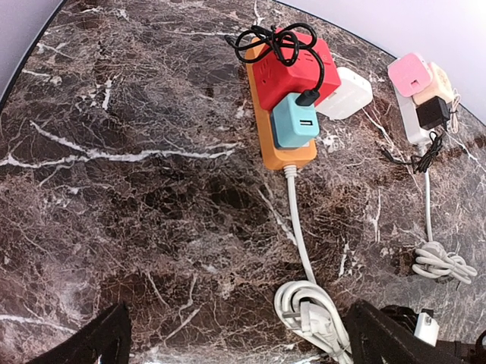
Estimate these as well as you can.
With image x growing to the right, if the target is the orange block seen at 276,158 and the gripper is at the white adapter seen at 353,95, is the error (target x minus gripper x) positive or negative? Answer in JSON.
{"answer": "negative"}

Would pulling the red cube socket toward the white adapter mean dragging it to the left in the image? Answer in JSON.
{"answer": "no"}

